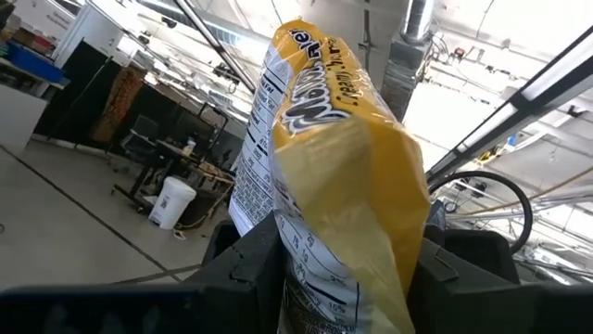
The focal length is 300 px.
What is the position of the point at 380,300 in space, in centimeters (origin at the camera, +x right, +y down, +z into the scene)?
(1.8, 2.8, 6.4)

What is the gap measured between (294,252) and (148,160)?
4.805m

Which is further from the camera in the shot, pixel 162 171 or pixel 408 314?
pixel 162 171

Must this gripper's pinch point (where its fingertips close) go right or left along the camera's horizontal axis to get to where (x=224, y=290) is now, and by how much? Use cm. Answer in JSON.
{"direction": "left", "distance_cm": 2.1}

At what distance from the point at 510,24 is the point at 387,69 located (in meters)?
0.997

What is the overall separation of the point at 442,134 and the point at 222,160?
3367mm

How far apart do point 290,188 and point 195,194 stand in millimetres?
4176

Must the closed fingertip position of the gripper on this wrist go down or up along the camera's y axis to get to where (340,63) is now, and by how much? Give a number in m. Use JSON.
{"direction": "up", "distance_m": 0.049}

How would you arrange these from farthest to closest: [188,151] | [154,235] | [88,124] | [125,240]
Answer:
1. [88,124]
2. [188,151]
3. [154,235]
4. [125,240]

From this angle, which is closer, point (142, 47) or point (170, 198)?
point (170, 198)

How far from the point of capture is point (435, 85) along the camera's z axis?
312.9 centimetres

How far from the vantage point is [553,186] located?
3.429 meters

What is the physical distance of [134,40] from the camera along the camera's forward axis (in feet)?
16.572

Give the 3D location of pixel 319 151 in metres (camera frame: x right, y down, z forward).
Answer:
(0.004, -0.004, 0.062)

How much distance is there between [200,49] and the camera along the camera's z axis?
4983 mm

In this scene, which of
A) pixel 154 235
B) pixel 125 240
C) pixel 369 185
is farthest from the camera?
pixel 154 235

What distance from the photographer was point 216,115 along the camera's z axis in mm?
5218

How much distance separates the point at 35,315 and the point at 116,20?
20.226ft

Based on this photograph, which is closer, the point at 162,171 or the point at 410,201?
the point at 410,201

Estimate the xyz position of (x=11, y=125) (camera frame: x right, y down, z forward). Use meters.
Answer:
(-3.622, -0.557, 3.744)

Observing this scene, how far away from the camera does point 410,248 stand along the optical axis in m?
0.065

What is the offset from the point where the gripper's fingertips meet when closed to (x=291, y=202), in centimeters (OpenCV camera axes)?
(-1.2, -1.2, -4.2)

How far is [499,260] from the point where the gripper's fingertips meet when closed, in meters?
0.133

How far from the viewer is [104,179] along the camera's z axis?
451.3 cm

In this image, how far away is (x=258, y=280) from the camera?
0.062m

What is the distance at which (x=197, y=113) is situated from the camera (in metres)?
5.136

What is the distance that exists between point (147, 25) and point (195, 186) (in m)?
2.838
